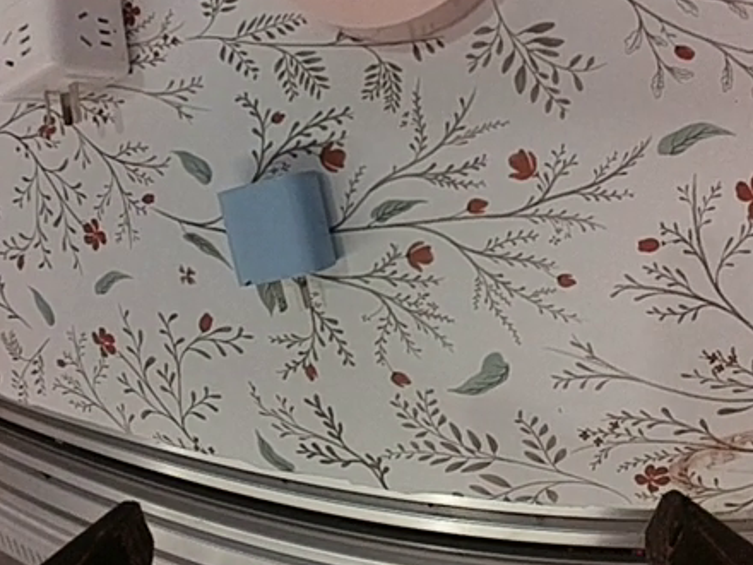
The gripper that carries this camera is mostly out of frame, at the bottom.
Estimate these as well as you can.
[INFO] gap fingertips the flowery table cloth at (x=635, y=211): 6.6 in
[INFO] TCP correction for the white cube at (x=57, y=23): left: 6.1 in / up: 3.2 in
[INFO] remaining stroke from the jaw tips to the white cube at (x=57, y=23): 7.3 in
